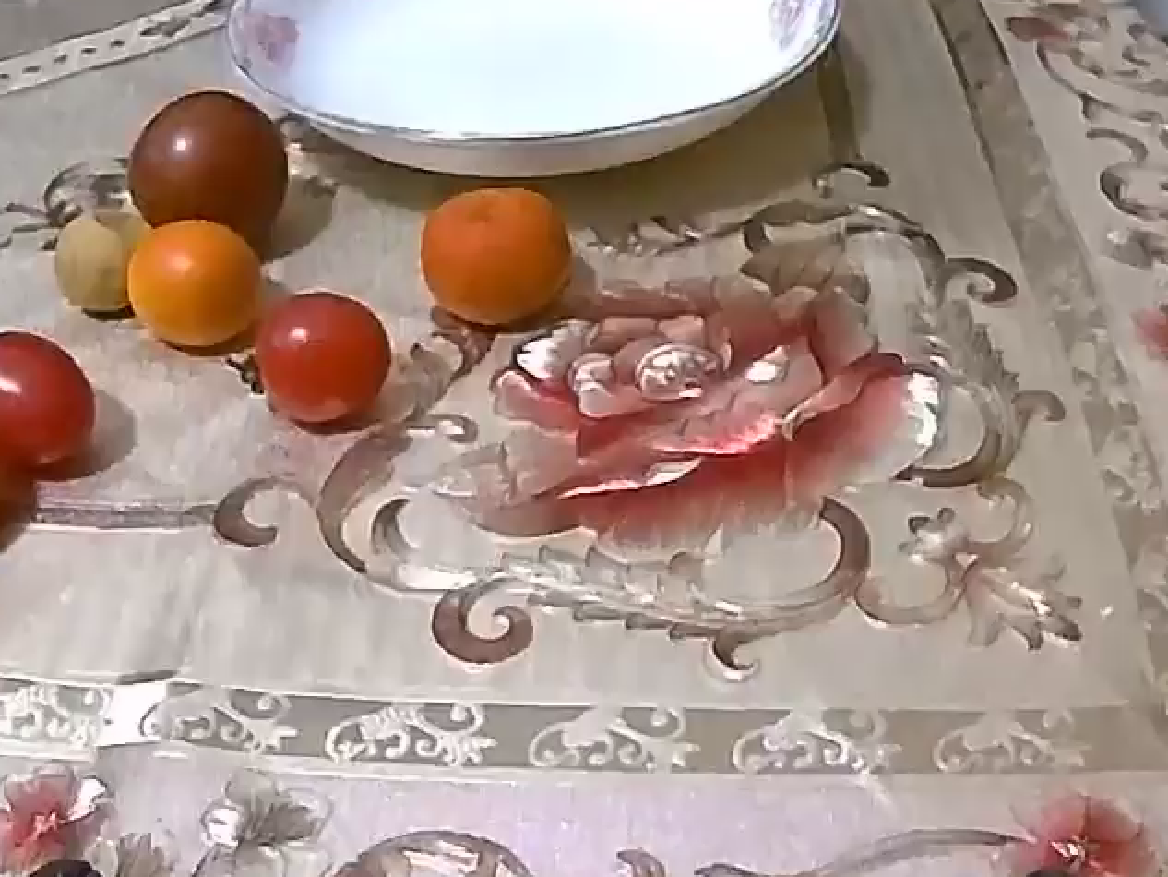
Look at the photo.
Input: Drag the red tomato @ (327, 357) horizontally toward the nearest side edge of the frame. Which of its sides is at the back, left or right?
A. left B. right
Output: B
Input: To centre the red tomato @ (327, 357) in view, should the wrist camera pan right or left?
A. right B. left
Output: B
